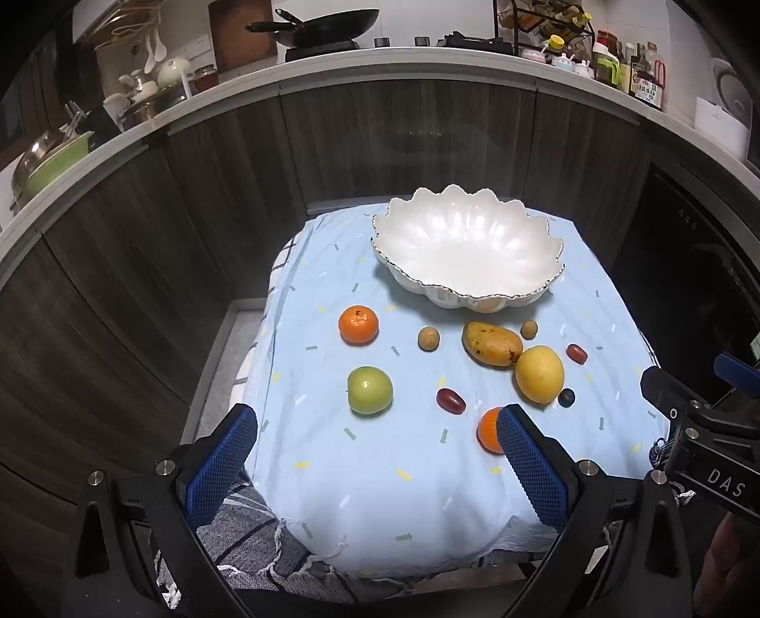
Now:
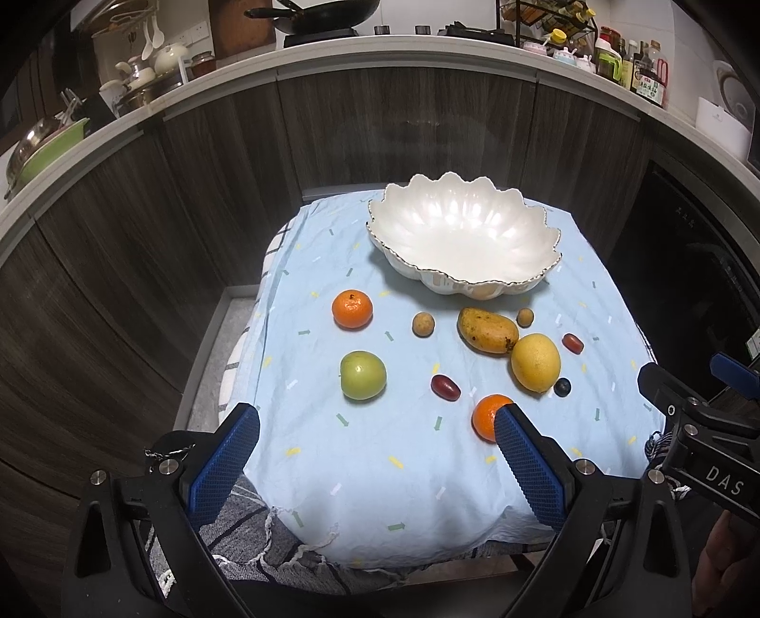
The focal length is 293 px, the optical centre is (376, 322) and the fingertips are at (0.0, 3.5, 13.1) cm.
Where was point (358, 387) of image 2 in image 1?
[365, 401]
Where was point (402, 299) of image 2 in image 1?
[407, 314]
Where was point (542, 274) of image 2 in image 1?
[545, 285]
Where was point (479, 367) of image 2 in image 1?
[484, 379]
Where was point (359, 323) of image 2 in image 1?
[365, 339]
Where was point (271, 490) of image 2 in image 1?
[281, 502]
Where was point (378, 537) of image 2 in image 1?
[386, 548]
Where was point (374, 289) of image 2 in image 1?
[380, 304]
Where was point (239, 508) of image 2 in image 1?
[249, 520]
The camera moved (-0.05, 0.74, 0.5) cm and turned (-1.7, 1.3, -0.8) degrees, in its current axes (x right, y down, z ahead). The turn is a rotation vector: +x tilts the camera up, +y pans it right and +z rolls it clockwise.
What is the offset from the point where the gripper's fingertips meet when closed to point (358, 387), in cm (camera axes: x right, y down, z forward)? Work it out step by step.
Match in image 1: (365, 401)
Lens distortion: small
Corrected for the turn = (365, 401) rotated by (1.7, -1.3, 0.8) degrees = (357, 392)
Parallax in y = 392 - 387 = 5 px, too small to triangulate
Estimated depth ≈ 26.5 cm
Right of the camera = (x - centre x) * depth / focal length = (358 - 376) * 26.5 / 293 = -1.6 cm
Down from the camera = (y - centre y) * depth / focal length = (387 - 322) * 26.5 / 293 = 5.9 cm
Offset = (right, down, depth) - fingertips = (-1.6, 5.9, 26.5) - (0.0, 3.5, 13.1) = (-1.6, 2.4, 13.4) cm
Would closing now pinch that exact spot? no
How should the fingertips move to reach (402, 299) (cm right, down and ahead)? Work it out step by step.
Match in image 1: (407, 314)
Lens distortion: small
Corrected for the turn = (407, 314) rotated by (1.7, -1.3, 0.8) degrees = (400, 306)
Parallax in y = 306 - 299 = 7 px, too small to triangulate
Estimated depth ≈ 37.2 cm
Right of the camera = (x - centre x) * depth / focal length = (402 - 376) * 37.2 / 293 = 3.3 cm
Down from the camera = (y - centre y) * depth / focal length = (299 - 322) * 37.2 / 293 = -2.9 cm
Offset = (right, down, depth) - fingertips = (3.3, -2.9, 37.2) - (0.0, 3.5, 13.1) = (3.3, -6.4, 24.1) cm
Would closing now pinch that exact spot? no
